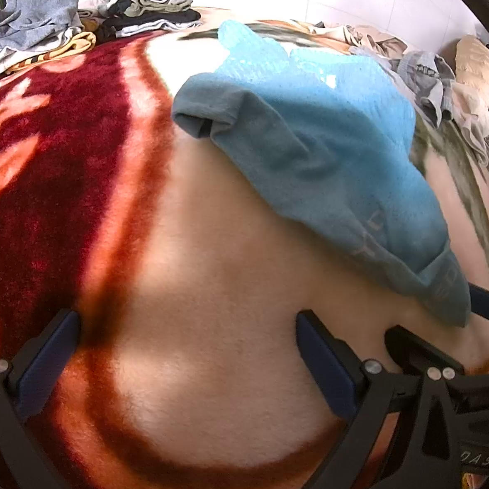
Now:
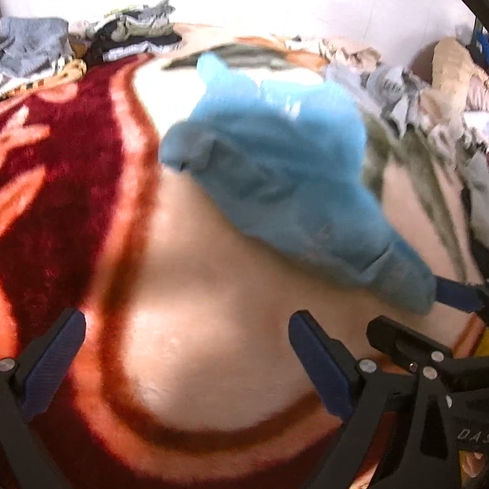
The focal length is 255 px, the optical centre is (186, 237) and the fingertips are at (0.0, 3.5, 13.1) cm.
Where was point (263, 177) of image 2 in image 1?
[302, 147]
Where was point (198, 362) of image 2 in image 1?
[209, 379]
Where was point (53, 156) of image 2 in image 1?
[50, 124]
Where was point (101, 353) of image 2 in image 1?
[88, 359]
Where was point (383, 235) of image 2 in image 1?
[441, 229]
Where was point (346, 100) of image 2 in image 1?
[384, 77]
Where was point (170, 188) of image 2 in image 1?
[185, 157]
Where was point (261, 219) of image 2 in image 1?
[301, 198]
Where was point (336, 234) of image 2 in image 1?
[390, 223]
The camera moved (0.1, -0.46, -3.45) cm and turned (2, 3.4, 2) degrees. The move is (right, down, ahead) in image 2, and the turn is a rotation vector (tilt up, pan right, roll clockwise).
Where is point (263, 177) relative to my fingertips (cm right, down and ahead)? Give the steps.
In image 1: (302, 147)
Lens distortion: too large to triangulate
Depth by eye ≈ 15.0 cm
Right of the camera ≈ 4.8 cm
Down from the camera ≈ -3.8 cm
Offset = (right, down, depth) − fingertips = (4.8, -3.8, 15.0) − (0.0, 3.5, 13.1) = (4.8, -7.3, 1.9) cm
Would the fingertips close on that exact spot? no
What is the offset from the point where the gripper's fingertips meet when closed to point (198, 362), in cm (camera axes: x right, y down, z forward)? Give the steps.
In image 1: (209, 379)
Lens distortion: too large to triangulate
Depth by eye ≈ 11.6 cm
Right of the camera ≈ 0.6 cm
Down from the camera ≈ 6.2 cm
Offset = (right, down, depth) − fingertips = (0.6, 6.2, 11.6) − (0.0, 3.5, 13.1) = (0.6, 2.7, -1.5) cm
Would the fingertips close on that exact spot? no
